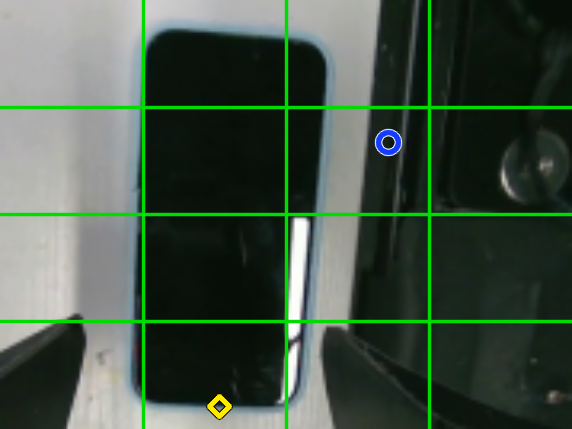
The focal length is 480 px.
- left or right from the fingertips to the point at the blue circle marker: Right.
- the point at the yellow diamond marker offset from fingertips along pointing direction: 8 millimetres.
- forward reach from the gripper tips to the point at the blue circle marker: 93 millimetres.
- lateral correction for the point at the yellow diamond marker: Right: 6 millimetres.
